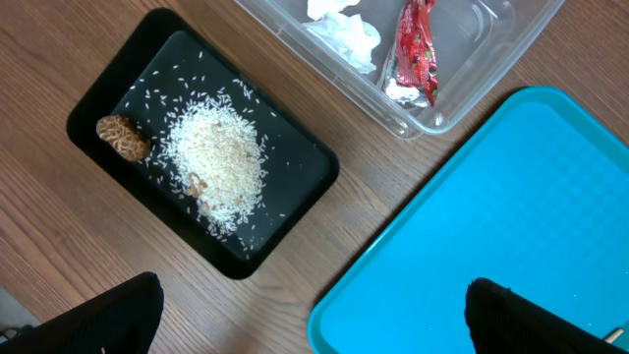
The distance from the fingertips to the teal tray at (514, 220) is 36.8 cm.
